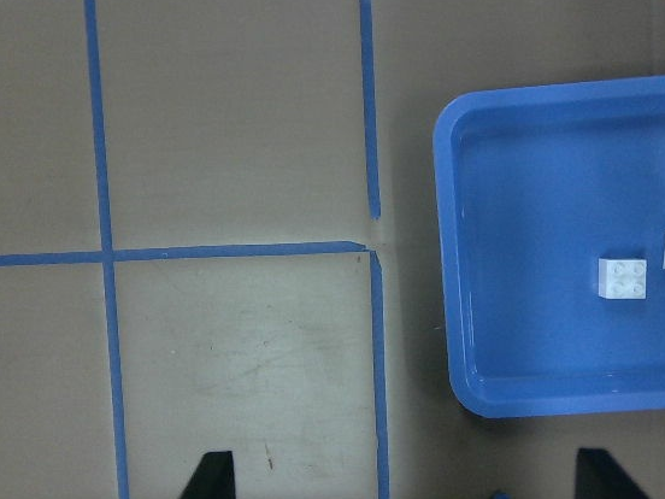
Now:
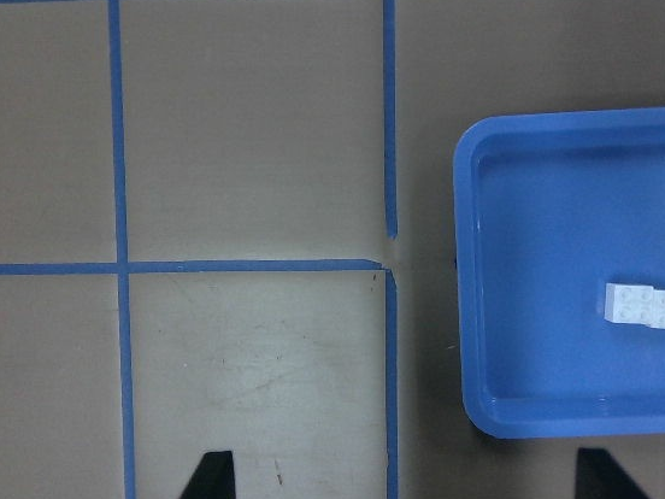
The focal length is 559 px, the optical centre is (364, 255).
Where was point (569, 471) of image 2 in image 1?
[561, 450]
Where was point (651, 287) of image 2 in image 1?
[643, 261]
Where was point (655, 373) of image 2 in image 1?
[647, 348]
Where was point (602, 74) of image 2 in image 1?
[585, 45]
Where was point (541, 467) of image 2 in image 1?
[533, 446]
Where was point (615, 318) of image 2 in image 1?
[608, 294]
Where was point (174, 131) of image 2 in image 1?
[153, 118]
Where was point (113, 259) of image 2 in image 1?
[98, 248]
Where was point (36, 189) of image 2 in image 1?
[19, 181]
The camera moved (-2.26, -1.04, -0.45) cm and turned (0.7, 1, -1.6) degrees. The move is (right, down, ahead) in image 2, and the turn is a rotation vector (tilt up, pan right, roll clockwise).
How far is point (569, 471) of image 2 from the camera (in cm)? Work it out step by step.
Match in image 1: (561, 450)
Lens distortion: small
With the camera's turn undone = (561, 450) rotated by (-0.7, -1, 1.6) degrees = (545, 462)
Disparity in x = 545 − 569 = -24 px
Pixels from centre = 545 − 364 = 181 px
Depth = (focal length × move right − pixels from centre × move ahead) / disparity = (559 × (-2.26) − 181 × (-0.45)) / (-24) = (-1263.34 − (-81.45)) / (-24) = -1181.89 / (-24) = 49.2 cm
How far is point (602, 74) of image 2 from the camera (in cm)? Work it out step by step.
Match in image 1: (585, 45)
Lens distortion: small
With the camera's turn undone = (585, 45) rotated by (-0.7, -1, 1.6) degrees = (578, 60)
Disparity in x = 578 − 602 = -24 px
Pixels from centre = 578 − 364 = 214 px
Depth = (focal length × move right − pixels from centre × move ahead) / disparity = (559 × (-2.26) − 214 × (-0.45)) / (-24) = (-1263.34 − (-96.3)) / (-24) = -1167.04 / (-24) = 48.6 cm
